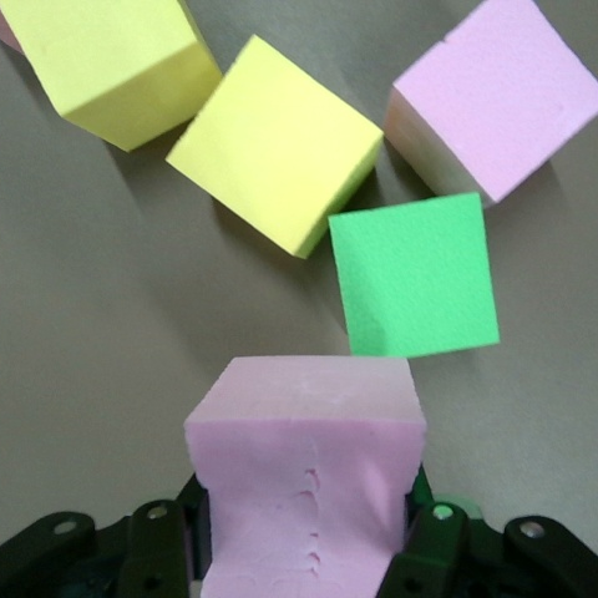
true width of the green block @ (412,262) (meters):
0.058
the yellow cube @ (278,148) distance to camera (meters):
0.186
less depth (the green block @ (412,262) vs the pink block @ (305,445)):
pink block
